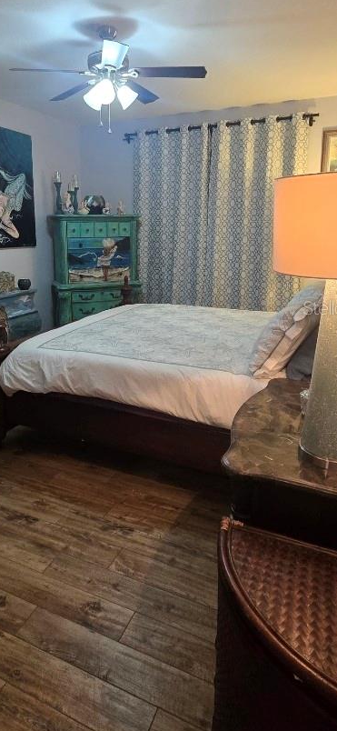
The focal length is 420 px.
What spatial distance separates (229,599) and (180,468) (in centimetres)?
163

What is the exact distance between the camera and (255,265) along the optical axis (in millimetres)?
4241

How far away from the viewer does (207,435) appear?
7.14 feet

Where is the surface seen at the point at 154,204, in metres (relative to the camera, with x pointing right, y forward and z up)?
(-0.15, 4.47, 1.80)

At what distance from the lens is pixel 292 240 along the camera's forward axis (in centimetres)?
104

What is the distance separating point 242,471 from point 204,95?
3562 mm

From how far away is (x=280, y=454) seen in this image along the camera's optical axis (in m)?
1.26

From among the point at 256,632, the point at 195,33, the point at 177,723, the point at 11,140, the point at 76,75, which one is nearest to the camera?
the point at 256,632

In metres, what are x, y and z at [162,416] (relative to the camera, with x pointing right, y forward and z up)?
(-0.04, 2.23, -0.25)

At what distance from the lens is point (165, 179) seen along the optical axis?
4330 mm

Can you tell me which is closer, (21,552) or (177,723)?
(177,723)

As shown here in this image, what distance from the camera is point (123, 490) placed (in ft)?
7.66

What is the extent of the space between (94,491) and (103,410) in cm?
42

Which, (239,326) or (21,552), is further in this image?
(239,326)

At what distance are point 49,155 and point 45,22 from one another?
2.23 m

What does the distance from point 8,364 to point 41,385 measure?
0.85ft

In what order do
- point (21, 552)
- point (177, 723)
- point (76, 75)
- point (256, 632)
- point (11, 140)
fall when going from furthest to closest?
point (11, 140) > point (76, 75) > point (21, 552) > point (177, 723) > point (256, 632)

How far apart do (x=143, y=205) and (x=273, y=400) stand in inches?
137

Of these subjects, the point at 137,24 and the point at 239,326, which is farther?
the point at 239,326

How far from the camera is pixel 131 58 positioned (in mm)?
2678

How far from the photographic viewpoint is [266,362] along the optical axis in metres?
2.03

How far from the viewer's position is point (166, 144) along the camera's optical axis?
13.8ft

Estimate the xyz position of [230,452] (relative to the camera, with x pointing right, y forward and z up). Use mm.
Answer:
(171, 1261, -235)
